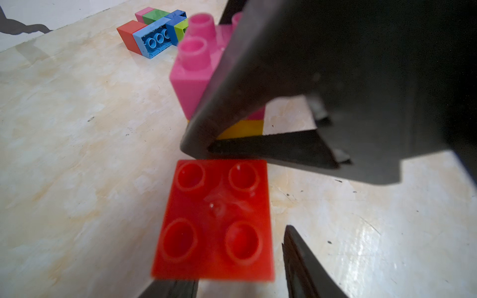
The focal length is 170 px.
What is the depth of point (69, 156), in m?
0.173
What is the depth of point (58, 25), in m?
0.365
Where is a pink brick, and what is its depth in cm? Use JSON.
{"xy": [197, 57], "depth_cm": 5.0}
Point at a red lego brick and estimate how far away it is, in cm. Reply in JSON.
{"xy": [131, 26], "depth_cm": 26.4}
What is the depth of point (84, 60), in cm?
27.1
